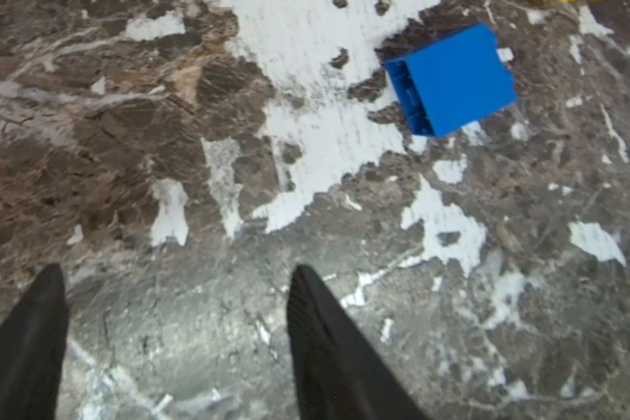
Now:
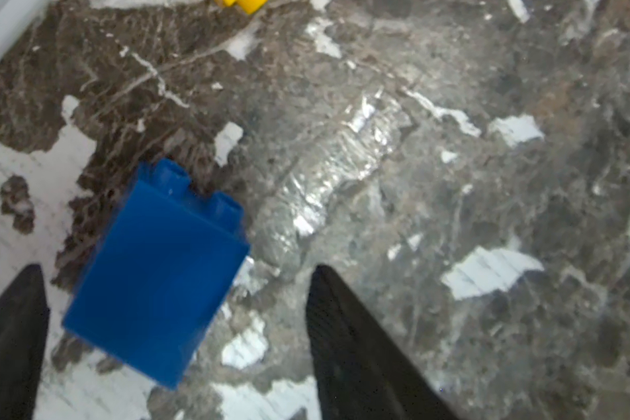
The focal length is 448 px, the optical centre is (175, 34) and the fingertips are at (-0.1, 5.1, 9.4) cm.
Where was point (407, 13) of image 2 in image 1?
[622, 71]
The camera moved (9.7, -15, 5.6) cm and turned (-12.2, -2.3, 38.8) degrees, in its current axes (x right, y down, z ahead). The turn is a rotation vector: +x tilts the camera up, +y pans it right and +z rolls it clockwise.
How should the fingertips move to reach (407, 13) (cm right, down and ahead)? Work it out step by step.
In image 1: (622, 71)
Lens distortion: small
Without the rotation = (622, 71) rotated by (12.2, 2.3, -38.8) degrees = (578, -351)
Shift in y = -351 − 13 = -364 px
Pixels from centre = -351 − 34 = -385 px
Depth = (focal length × move down − pixels from centre × move ahead) ÷ shift = (448 × (-15) − (-385) × 5.6) ÷ (-364) = (-6720 − (-2156)) ÷ (-364) = -4564 ÷ (-364) = 12.5 cm
Right of the camera = (x − centre x) × depth ÷ focal length = (407 − 175) × 12.5 ÷ 448 = 6.5 cm
Down from the camera = (y − centre y) × depth ÷ focal length = (13 − 34) × 12.5 ÷ 448 = -0.6 cm
Offset = (right, down, depth) − fingertips = (6.5, -0.6, 12.5) − (-0.1, 5.1, 9.4) = (6.6, -5.7, 3.1) cm
Is that point where the fingertips would close? no
